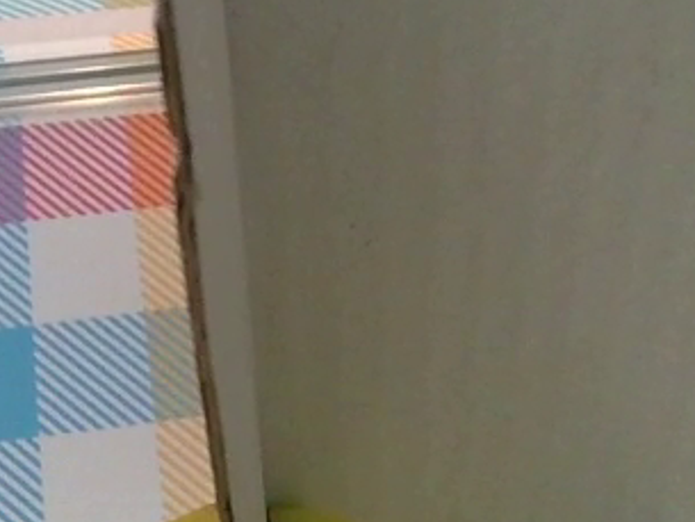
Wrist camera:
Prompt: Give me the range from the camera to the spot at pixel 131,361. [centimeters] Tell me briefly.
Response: Looks like 68.9 centimetres.

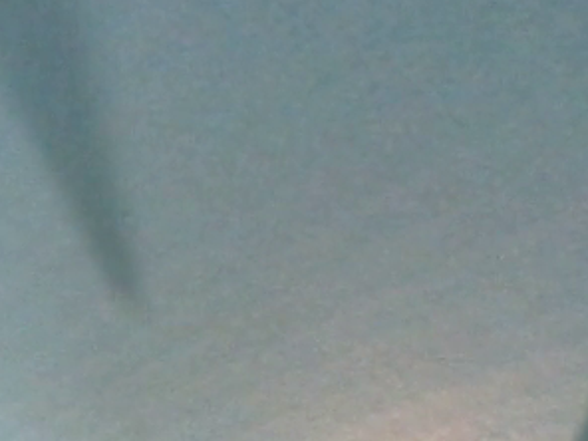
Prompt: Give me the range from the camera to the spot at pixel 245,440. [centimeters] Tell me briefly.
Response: Looks like 8.9 centimetres.

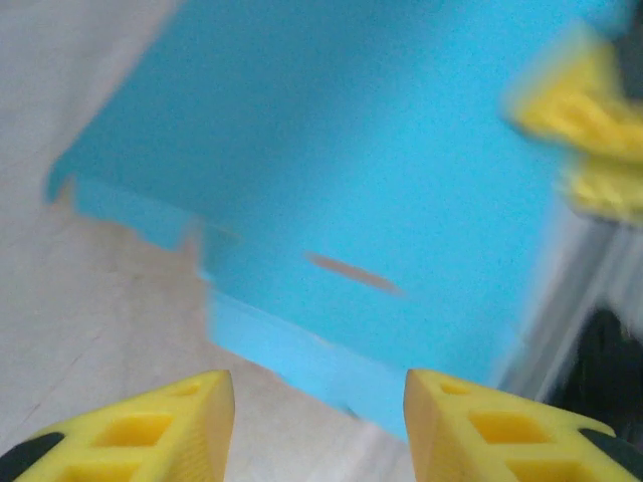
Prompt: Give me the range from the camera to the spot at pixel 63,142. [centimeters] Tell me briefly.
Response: Looks like 29.5 centimetres.

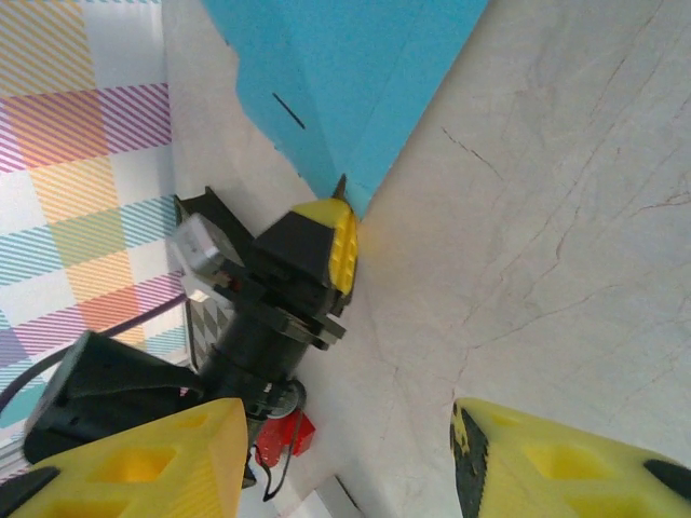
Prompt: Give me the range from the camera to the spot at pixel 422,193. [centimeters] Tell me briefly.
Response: Looks like 25.6 centimetres.

